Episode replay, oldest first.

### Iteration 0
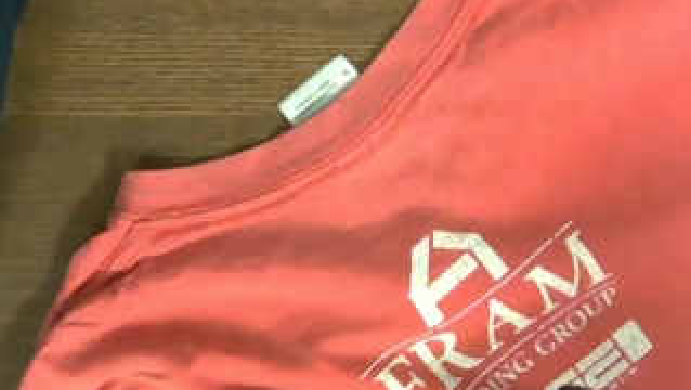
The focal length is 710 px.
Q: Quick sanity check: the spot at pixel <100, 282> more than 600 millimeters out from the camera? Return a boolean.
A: false
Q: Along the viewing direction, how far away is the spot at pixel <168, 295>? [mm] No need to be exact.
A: 267
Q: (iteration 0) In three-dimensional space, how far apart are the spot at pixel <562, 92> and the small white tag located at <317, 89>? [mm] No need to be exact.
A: 99

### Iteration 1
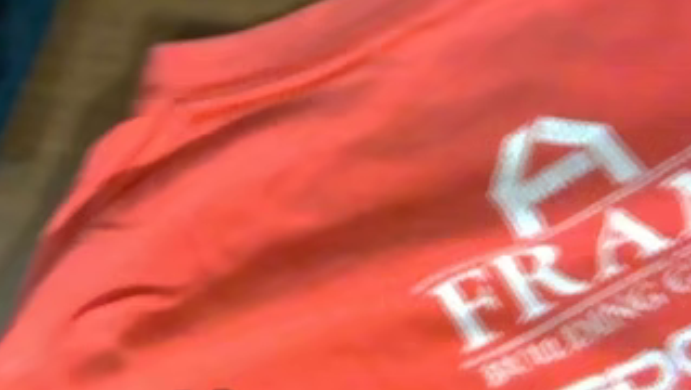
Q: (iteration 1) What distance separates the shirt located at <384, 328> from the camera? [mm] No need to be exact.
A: 232
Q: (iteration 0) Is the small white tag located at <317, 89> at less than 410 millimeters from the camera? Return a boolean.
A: true

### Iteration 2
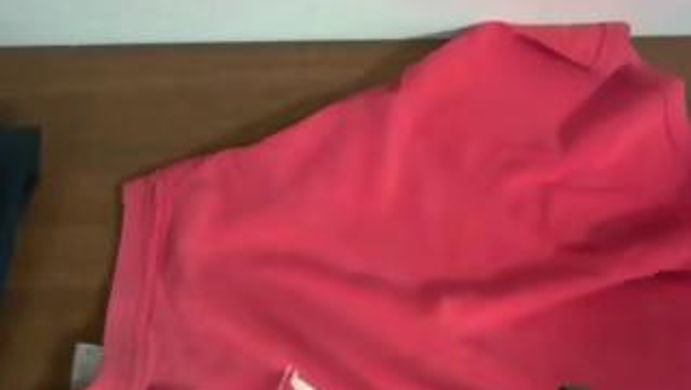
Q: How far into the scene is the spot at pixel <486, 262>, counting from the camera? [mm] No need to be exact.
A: 417
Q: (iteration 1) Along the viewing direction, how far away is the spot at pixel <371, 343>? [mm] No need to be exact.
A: 233
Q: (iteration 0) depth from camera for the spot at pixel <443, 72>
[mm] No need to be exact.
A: 296

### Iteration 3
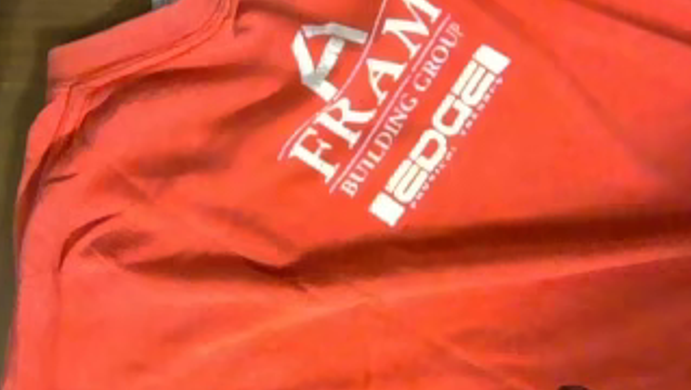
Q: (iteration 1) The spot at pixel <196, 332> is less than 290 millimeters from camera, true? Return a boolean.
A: true
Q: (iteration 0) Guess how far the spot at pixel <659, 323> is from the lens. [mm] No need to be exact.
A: 314
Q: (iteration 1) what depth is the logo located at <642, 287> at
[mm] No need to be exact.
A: 231
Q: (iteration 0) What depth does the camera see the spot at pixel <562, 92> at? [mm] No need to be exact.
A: 305
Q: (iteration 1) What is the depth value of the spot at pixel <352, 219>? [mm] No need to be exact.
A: 230
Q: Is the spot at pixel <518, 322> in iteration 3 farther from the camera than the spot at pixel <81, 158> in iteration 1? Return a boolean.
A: true
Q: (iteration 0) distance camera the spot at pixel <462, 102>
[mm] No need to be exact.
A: 297
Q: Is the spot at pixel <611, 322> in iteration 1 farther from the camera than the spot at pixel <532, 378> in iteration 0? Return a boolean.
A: false
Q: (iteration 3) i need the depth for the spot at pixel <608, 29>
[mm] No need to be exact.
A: 358
